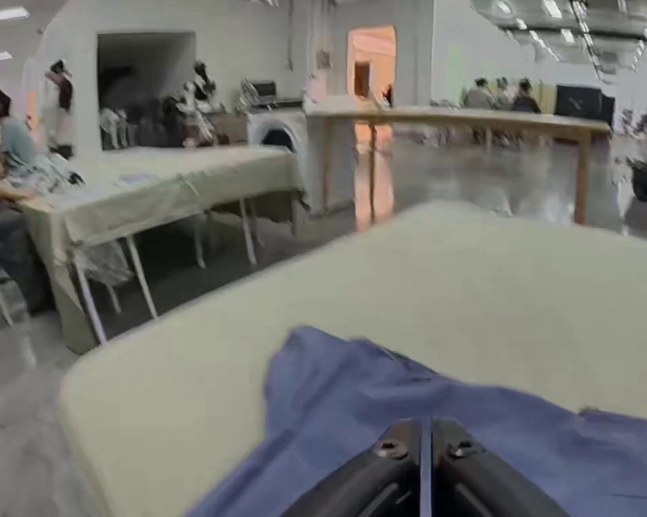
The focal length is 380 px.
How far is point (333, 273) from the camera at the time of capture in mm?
776

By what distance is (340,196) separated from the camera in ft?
8.951

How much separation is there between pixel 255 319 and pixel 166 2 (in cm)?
719.8

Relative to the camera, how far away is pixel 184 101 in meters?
5.660

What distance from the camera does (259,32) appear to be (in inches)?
269.86

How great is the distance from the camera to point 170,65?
251.87 inches

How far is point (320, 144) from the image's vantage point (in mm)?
2455

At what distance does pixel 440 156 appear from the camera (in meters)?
5.518

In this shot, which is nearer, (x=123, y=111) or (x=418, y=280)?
(x=418, y=280)

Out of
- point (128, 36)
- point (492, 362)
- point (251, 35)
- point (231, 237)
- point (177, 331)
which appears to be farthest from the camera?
point (251, 35)

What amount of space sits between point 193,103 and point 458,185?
397.6 centimetres

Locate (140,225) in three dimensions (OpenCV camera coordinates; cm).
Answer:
(-65.4, -11.3, 128.6)

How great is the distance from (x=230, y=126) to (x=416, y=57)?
15.147 feet

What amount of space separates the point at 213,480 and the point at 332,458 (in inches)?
4.81

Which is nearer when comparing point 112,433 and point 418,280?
point 112,433

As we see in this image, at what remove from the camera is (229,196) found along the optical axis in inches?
62.52

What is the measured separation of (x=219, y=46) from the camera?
6.409m

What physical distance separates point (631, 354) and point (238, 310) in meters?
0.622

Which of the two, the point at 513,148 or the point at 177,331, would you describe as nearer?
the point at 177,331

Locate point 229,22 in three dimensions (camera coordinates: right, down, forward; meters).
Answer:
(-2.026, -4.382, 6.405)

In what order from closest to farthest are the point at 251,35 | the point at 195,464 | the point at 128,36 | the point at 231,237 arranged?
the point at 195,464, the point at 231,237, the point at 128,36, the point at 251,35

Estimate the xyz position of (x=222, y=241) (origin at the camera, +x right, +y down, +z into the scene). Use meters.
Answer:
(-0.608, -0.100, 2.282)

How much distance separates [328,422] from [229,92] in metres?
7.431
